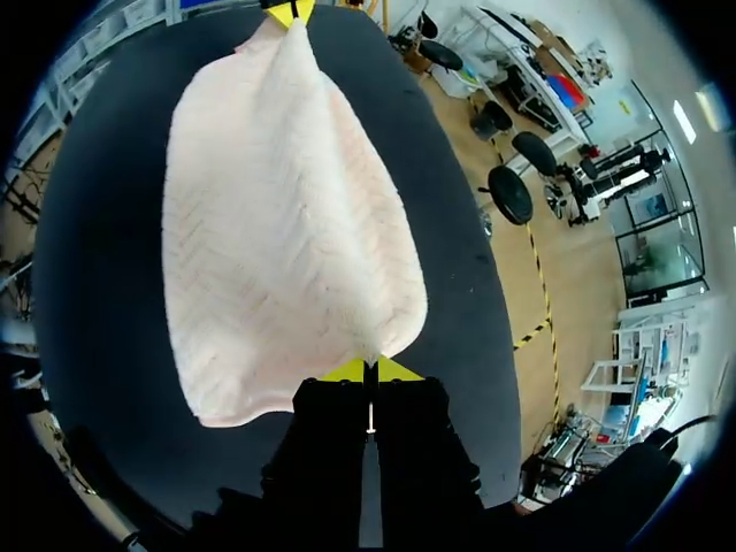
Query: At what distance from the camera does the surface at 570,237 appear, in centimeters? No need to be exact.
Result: 182 cm
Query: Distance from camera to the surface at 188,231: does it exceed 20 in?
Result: nope
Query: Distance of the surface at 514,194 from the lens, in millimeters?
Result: 957 mm
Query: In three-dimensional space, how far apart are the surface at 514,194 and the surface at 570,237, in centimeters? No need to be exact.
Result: 158 cm
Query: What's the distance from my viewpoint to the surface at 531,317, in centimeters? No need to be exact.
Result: 137 cm
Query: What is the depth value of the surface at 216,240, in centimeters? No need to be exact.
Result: 16 cm
